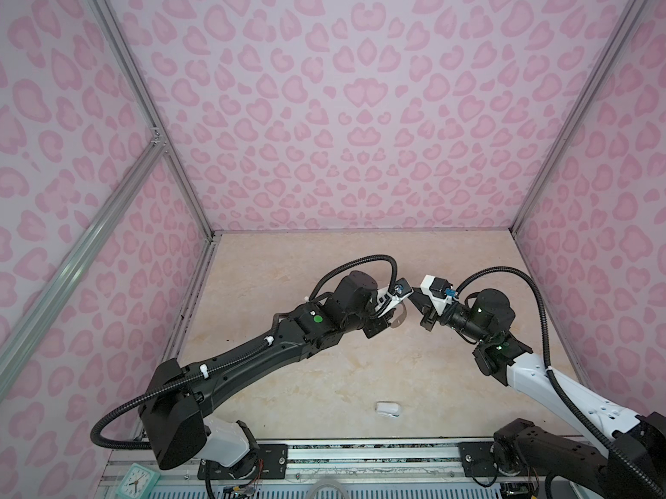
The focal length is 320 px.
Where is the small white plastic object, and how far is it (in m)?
(385, 408), 0.810 m
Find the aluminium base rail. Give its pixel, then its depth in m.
(545, 464), 0.581 m
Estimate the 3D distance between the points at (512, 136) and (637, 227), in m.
0.412
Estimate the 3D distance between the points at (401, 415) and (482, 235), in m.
0.733
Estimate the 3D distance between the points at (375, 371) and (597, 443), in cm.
51.8
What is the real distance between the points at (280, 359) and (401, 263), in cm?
70.2
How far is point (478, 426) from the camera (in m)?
0.816
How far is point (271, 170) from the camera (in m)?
1.061
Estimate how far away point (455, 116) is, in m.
0.933
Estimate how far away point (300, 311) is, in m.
0.558
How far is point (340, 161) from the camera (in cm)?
104.3
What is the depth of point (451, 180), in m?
1.096
